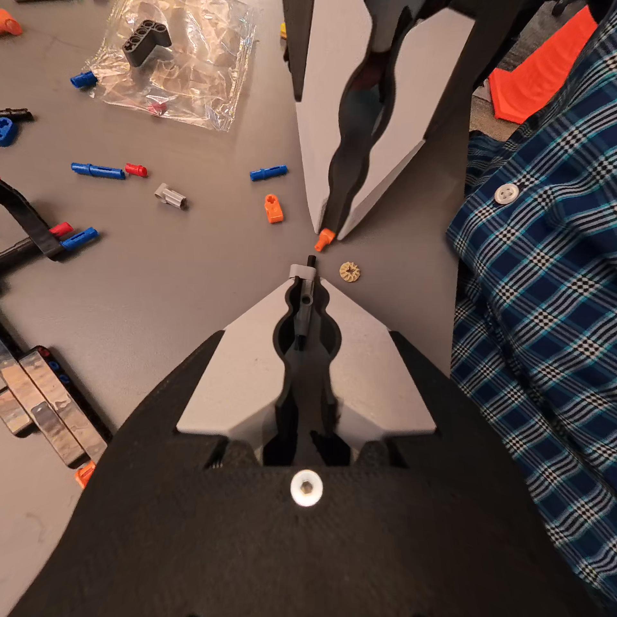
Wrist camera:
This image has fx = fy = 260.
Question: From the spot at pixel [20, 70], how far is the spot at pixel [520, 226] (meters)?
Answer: 0.292 meters

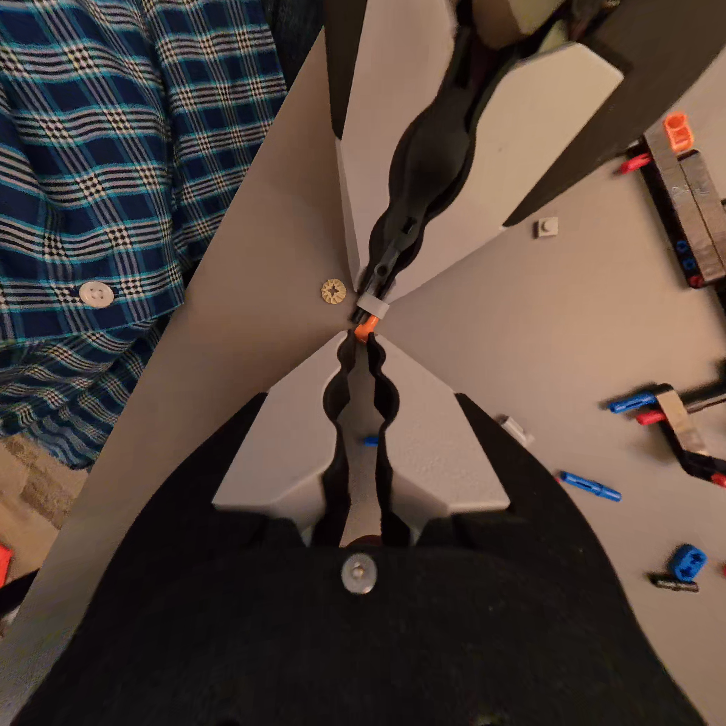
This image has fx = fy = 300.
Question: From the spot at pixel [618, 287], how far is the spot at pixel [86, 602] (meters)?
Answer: 0.345 meters

